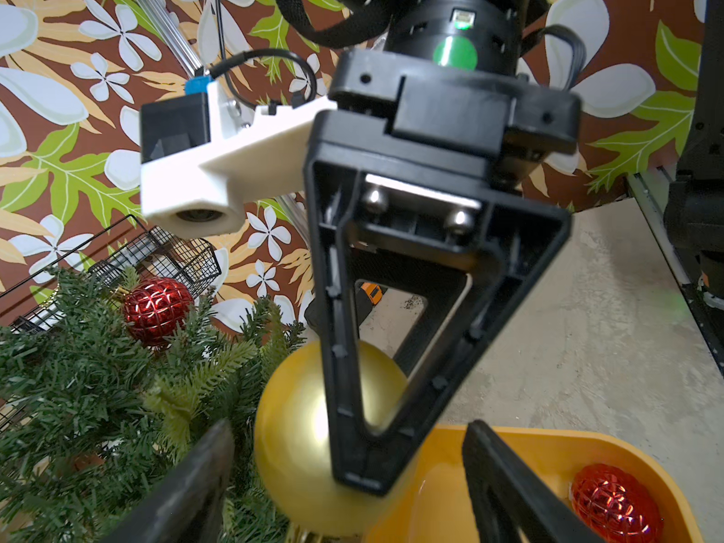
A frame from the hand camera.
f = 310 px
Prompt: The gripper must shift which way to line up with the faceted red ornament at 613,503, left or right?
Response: Right

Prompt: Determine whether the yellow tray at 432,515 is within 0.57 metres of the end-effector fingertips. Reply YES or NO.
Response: YES

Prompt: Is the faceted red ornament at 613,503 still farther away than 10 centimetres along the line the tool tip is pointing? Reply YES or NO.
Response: NO

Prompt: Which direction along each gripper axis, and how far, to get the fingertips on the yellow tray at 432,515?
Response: Right: 0.090 metres; down: 0.290 metres; forward: 0.121 metres

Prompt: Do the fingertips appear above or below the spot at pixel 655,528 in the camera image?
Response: Above

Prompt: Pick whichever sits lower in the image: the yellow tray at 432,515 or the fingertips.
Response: The yellow tray at 432,515

